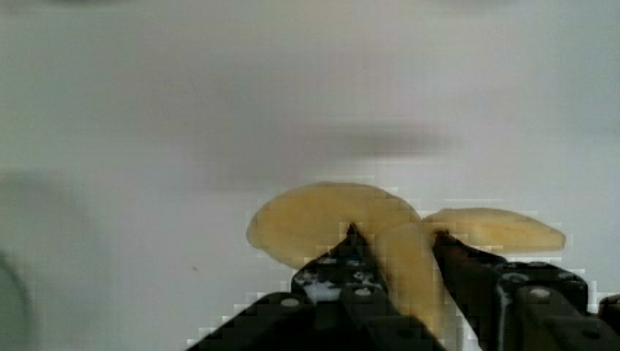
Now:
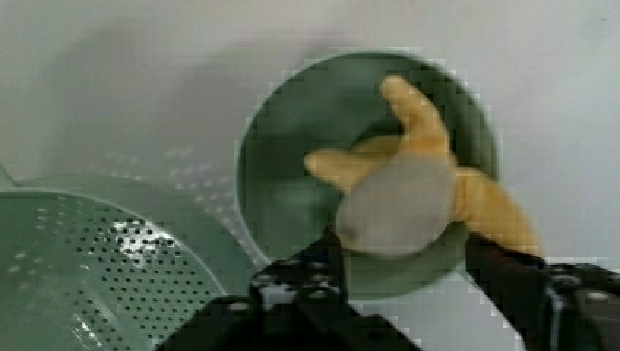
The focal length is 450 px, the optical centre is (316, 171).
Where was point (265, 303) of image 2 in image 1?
on the gripper
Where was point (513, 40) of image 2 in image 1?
out of view
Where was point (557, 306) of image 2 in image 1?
on the gripper
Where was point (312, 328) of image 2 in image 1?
on the gripper
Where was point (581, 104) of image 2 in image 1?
out of view
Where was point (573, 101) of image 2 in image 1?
out of view
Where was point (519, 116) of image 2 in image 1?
out of view
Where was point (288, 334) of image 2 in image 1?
on the gripper
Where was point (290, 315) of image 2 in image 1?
on the gripper
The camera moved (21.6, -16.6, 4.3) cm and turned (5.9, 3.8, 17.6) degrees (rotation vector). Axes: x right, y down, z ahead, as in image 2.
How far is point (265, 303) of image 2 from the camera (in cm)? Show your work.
Match in image 1: it moves with the camera, so can't triangulate
Depth ~ 11.3 cm
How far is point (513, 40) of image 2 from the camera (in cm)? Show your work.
Match in image 1: out of view, so can't triangulate
Depth ~ 29.0 cm
